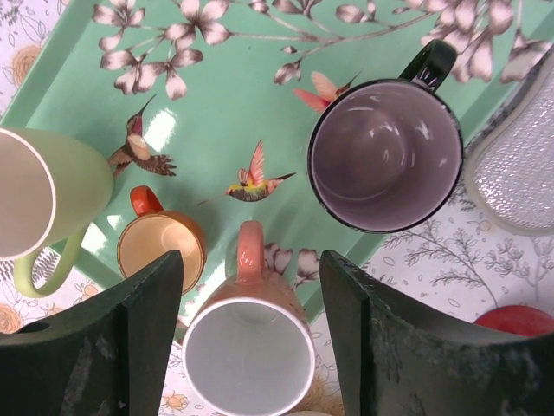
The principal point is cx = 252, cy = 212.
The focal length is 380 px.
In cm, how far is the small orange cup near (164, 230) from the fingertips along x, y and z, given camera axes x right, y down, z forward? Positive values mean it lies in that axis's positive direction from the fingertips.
(-6.3, -0.5, 12.0)

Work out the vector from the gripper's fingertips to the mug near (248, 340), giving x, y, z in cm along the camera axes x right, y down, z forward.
(-0.3, 8.4, 15.1)

